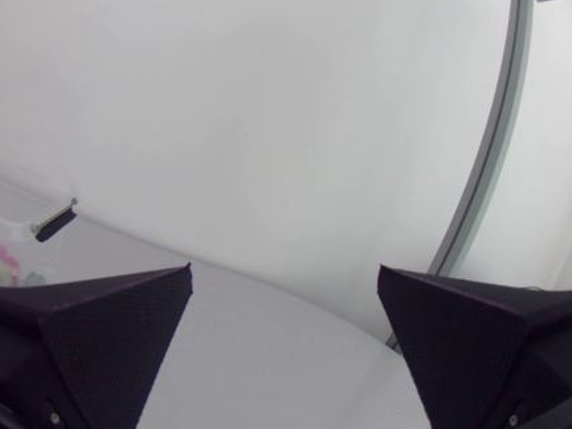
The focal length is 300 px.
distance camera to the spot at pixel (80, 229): 58.9cm
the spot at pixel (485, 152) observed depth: 56.8cm
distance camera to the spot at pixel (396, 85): 70.9cm
